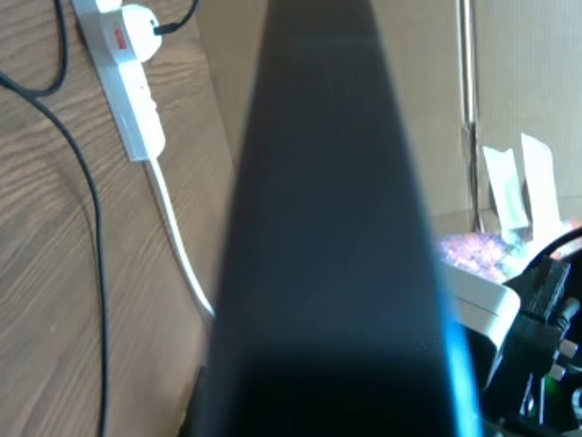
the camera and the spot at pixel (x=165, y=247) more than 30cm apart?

Yes

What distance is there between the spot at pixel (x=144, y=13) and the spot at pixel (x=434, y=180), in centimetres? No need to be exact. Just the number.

63

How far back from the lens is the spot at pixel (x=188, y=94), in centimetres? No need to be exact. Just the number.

80

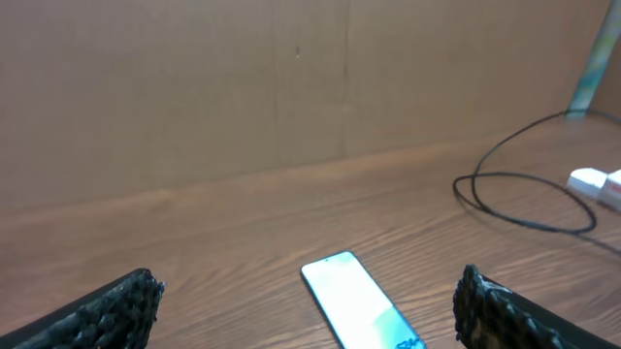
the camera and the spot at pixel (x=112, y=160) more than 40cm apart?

Yes

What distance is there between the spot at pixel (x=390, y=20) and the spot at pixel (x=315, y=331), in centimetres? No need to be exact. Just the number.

56

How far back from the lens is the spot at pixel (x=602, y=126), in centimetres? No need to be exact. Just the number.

83

